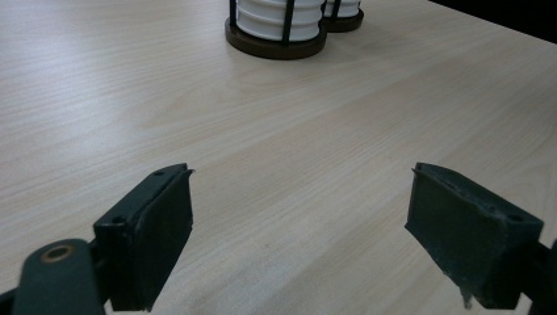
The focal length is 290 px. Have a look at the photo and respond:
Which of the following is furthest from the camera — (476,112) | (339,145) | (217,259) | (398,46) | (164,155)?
(398,46)

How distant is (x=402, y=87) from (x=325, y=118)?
98 millimetres

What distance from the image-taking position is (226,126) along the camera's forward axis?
0.638ft

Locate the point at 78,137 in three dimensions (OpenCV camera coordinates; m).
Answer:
(-0.122, -0.013, 0.173)

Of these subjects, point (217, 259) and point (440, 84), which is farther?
point (440, 84)

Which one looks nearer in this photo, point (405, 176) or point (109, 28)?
point (405, 176)

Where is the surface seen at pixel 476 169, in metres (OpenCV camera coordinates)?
(0.132, 0.008, 0.189)

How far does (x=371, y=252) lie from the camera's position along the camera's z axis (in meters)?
0.138

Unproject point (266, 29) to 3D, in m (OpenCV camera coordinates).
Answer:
(-0.011, -0.118, 0.261)

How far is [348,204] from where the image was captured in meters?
0.158

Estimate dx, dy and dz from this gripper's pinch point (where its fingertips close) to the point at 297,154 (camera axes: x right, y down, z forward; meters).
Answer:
(0.003, -0.010, 0.068)

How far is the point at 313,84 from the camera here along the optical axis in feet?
0.805

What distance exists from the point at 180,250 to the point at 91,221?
75mm

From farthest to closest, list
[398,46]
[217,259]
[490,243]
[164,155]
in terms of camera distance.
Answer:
[398,46] > [164,155] > [217,259] > [490,243]

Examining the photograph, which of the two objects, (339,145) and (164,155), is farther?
(339,145)

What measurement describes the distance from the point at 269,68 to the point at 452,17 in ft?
1.110

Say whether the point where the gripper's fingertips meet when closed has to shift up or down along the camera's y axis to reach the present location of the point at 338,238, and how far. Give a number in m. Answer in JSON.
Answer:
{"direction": "down", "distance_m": 0.033}

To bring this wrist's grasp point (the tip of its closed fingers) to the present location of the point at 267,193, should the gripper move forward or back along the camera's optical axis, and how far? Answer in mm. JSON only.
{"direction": "forward", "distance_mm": 44}

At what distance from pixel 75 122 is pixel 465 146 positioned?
0.268 meters

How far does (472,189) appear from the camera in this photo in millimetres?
74

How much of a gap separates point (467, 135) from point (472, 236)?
179 millimetres

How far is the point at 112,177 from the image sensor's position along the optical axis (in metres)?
0.154

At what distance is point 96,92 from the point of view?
0.208 meters

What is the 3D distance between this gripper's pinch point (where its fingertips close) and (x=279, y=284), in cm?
4.9

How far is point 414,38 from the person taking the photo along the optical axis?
0.347 meters

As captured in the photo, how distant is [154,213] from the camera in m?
0.071

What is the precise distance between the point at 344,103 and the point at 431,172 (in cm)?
15.2
